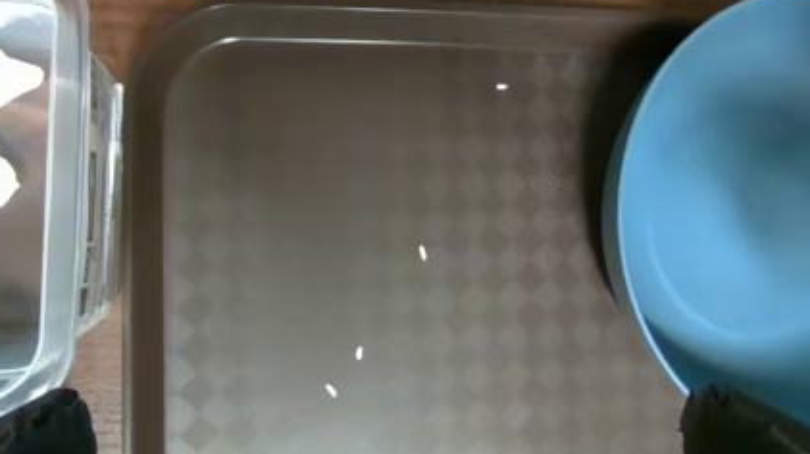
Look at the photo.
closer to TCP (the blue plate at pixel <799, 185>/the brown tray at pixel <368, 151>): The brown tray.
